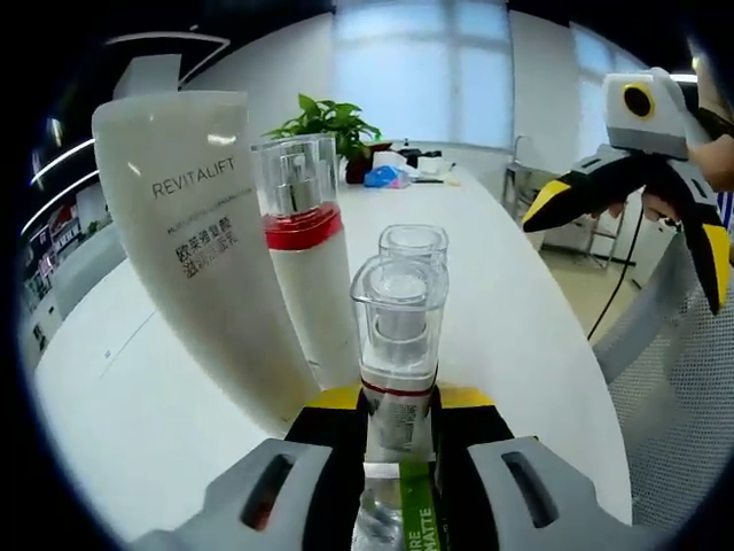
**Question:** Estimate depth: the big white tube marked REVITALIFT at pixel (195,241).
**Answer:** It's about 1.8in away.

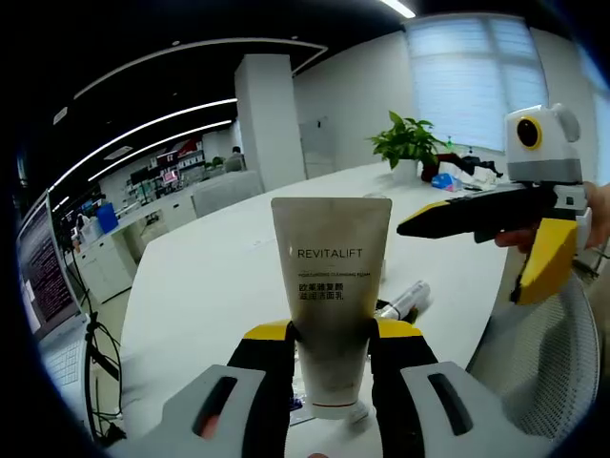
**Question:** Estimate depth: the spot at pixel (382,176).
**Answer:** It's about 45.6in away.

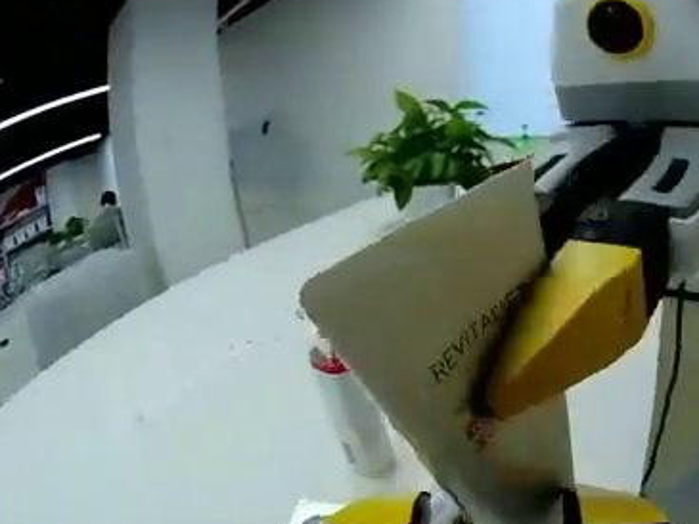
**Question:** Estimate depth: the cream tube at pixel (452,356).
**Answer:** It's about 2.8in away.

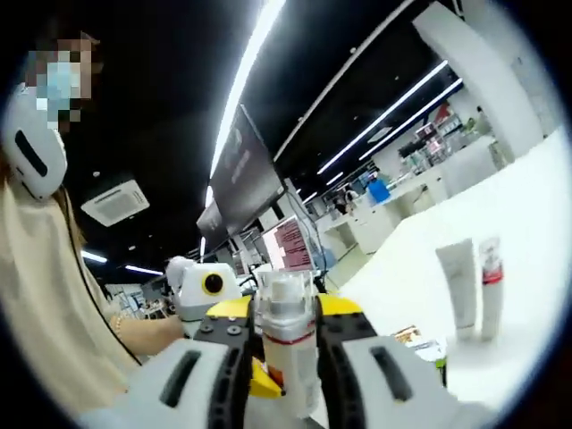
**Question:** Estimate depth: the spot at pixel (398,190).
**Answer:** It's about 100.8in away.

